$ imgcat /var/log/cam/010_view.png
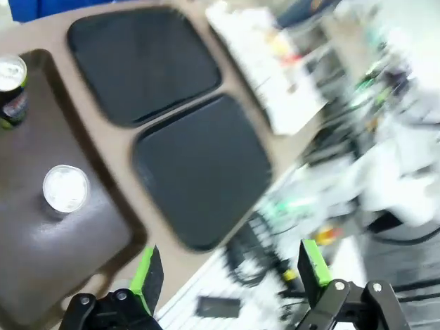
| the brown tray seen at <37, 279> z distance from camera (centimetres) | 27.1 |
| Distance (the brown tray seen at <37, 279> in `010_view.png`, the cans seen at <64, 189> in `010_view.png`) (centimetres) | 16.7 |
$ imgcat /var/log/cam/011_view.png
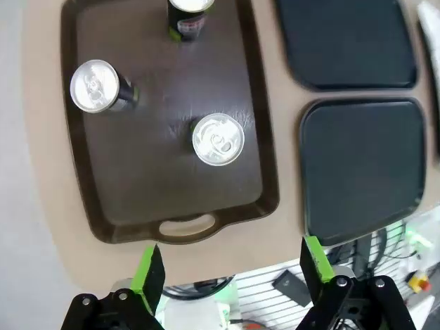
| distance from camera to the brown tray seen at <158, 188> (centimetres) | 36.7 |
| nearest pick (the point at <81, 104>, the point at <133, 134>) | point at <81, 104> |
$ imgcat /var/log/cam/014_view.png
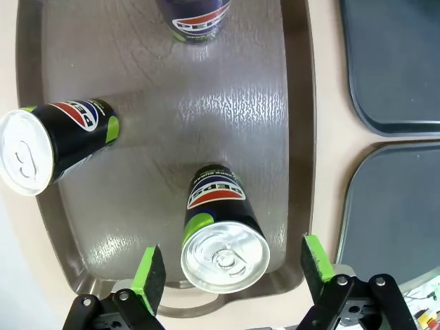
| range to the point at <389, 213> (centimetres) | 28.3 |
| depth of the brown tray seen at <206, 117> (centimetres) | 23.4 |
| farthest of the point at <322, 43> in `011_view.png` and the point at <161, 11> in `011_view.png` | point at <322, 43> in `011_view.png` |
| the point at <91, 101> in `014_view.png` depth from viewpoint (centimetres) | 19.1 |
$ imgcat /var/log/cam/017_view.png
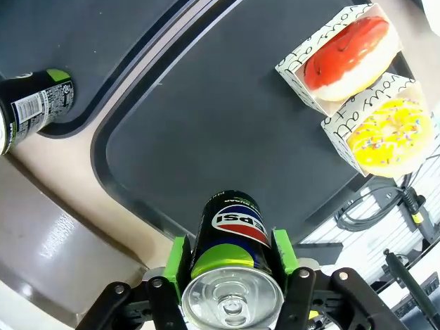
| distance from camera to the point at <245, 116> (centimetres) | 24.7 |
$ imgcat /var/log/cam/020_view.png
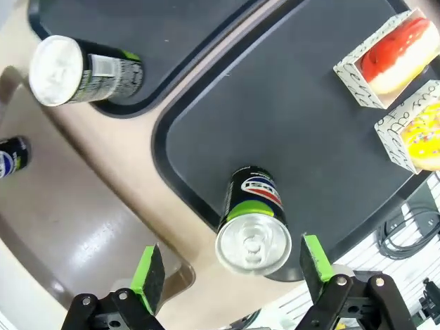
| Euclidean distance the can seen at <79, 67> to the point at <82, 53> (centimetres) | 1.0 |
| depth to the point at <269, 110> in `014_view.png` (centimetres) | 23.6 |
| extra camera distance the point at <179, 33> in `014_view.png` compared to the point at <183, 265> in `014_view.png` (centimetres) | 4.3 |
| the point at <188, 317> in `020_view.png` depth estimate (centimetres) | 34.6 |
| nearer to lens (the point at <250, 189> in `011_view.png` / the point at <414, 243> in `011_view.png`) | point at <250, 189> in `011_view.png` |
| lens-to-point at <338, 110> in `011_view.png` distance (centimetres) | 39.8 |
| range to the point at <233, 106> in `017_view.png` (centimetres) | 24.2 |
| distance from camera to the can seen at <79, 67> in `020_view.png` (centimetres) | 14.2 |
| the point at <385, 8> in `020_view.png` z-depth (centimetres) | 20.3 |
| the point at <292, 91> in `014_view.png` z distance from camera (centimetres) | 23.0 |
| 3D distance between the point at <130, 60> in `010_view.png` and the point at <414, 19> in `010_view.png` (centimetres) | 408.8 |
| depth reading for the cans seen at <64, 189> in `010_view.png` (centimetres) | 23.8 |
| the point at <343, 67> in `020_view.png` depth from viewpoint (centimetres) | 20.5 |
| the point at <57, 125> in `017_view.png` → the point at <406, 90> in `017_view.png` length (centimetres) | 35.6 |
